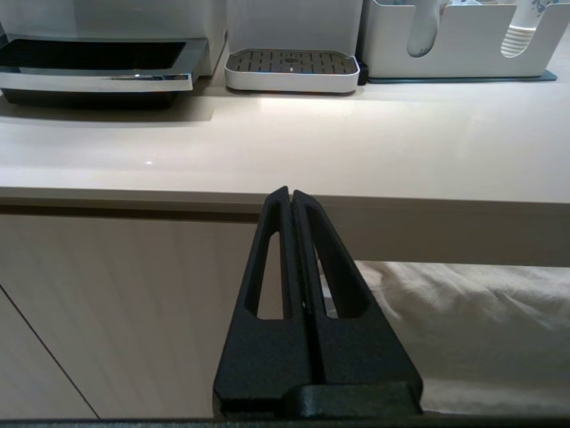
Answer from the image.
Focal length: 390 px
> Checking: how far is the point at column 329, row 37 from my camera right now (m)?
0.592 m.
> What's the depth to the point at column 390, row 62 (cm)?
58.2 cm.
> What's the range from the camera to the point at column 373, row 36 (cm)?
56.1 cm.
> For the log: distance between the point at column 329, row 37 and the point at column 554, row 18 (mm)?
306 mm.
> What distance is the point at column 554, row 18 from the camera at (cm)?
56.6 cm.
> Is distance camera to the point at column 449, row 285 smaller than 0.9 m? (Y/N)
Y.
